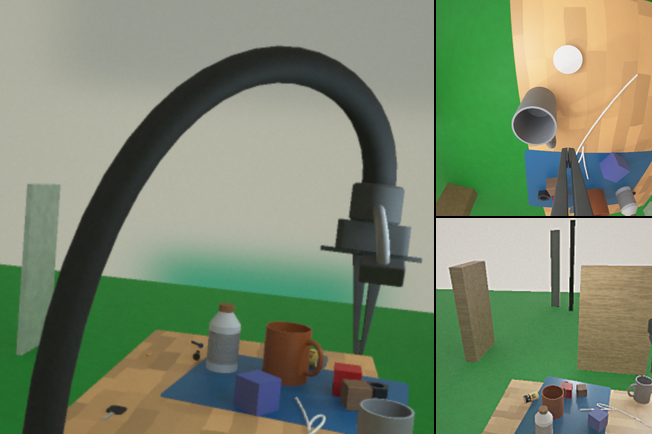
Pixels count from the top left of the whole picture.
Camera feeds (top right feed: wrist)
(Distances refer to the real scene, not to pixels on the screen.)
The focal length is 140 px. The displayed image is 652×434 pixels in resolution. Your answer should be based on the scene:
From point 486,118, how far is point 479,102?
0.140 m

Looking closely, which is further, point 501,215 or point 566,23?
point 501,215

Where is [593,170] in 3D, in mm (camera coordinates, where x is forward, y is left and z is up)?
(370, -138, -179)

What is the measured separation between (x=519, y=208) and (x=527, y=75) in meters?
2.119

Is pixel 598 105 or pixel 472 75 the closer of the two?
pixel 598 105

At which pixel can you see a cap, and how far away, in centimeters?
(568, 59), 24.3 centimeters

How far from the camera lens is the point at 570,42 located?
240 mm

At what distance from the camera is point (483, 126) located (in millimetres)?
1137

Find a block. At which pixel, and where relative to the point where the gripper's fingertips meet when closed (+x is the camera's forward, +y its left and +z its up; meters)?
[614, 167], offset (0.163, -0.145, -0.102)

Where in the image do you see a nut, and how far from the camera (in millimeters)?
[544, 194], 405 millimeters

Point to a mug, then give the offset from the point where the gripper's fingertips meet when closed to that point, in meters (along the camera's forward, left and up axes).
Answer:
[536,119], offset (0.153, 0.039, 0.019)

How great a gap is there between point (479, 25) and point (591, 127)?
956 millimetres

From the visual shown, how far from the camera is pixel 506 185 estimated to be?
57.85 inches

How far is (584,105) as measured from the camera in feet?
0.952

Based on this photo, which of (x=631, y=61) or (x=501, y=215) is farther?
(x=501, y=215)

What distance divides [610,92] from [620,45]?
9.8 centimetres

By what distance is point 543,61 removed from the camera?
25.9 cm

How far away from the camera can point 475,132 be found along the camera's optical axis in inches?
46.18

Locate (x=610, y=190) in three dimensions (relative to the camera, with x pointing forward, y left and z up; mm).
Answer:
(415, -229, -293)

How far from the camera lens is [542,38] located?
0.241 m

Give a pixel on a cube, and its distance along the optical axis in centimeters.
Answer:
(551, 185), 36.2 centimeters

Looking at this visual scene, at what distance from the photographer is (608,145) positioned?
0.330 meters
